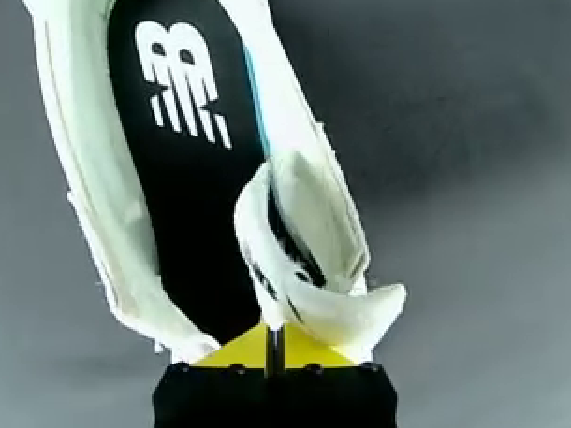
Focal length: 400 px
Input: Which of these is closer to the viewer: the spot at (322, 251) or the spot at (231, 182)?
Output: It looks like the spot at (322, 251) is nearer.
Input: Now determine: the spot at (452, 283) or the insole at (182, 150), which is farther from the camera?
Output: The spot at (452, 283) is further.
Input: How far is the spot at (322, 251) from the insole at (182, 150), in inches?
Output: Close to 3.1 inches.
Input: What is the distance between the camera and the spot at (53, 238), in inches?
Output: 8.3 inches.
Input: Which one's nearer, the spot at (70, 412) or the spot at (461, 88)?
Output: That's the spot at (461, 88).
